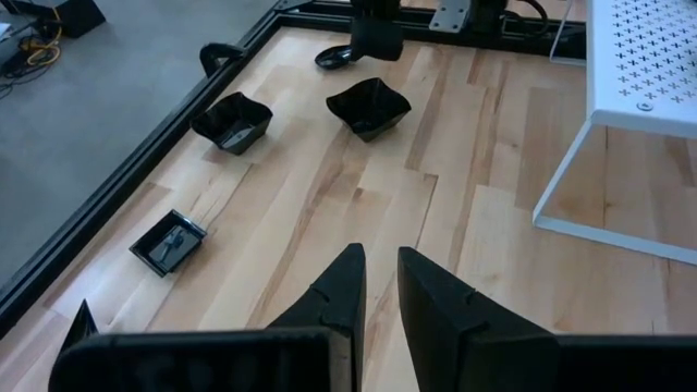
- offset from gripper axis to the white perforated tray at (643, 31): Right 23.6 centimetres, then up 8.8 centimetres
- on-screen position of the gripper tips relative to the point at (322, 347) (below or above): Above
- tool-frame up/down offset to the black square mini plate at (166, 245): Down 12.6 centimetres
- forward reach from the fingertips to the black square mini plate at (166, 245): 25.2 centimetres
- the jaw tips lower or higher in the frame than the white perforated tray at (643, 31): Lower
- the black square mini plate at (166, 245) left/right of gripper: Left
